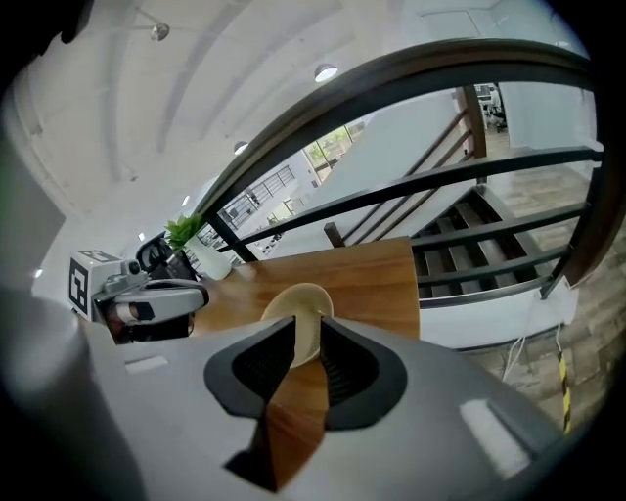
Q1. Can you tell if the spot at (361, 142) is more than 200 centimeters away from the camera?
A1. no

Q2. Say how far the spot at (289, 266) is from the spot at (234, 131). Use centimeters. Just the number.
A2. 647.4

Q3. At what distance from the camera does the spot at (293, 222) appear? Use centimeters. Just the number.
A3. 44.8

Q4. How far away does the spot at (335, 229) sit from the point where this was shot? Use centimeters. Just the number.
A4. 229.7

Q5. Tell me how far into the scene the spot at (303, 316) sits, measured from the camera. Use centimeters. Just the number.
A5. 22.0

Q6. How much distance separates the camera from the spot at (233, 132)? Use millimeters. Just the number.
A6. 4399

